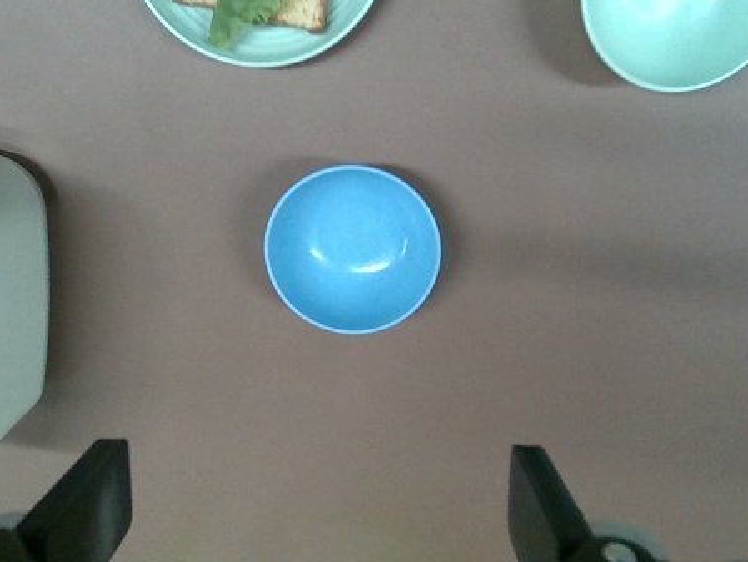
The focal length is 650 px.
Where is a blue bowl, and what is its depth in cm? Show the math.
Position in the image: (350, 237)
Edges: (265, 249), (440, 249)
Apparent span = 440 - 265 = 175 px
Physical span: about 13.7 cm
Depth = focal length * physical span / apparent span = 650 * 13.7 / 175 = 50.9 cm
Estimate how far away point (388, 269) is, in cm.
53.5
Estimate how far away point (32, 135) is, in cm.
53.8
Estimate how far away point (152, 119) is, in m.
0.53
